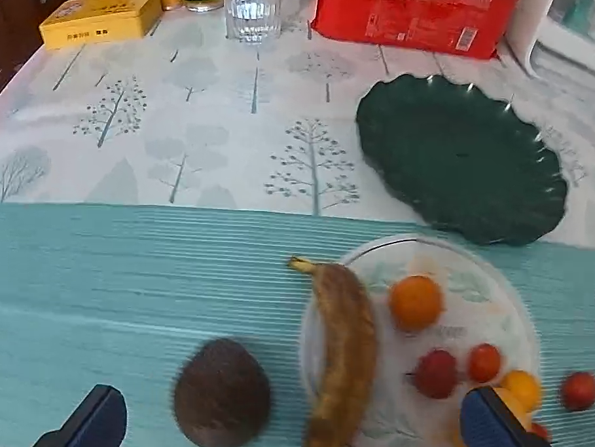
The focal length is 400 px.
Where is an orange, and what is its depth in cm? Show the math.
Location: (415, 297)
Endpoints: (408, 277), (424, 328)
Apparent size = √((424 − 408)² + (328 − 277)²) = 53 px
Real size ≈ 3.9 cm
Distance from the camera = focal length × real size ÷ apparent size = 400 × 3.9 ÷ 53 = 29.4 cm
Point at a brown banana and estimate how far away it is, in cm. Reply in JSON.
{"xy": [343, 303], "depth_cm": 27.0}
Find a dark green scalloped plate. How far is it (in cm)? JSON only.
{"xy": [448, 149], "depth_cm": 38.6}
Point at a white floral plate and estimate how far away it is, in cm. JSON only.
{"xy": [405, 430], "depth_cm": 25.9}
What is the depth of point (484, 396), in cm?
9.8
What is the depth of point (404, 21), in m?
0.46
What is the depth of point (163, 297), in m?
0.30
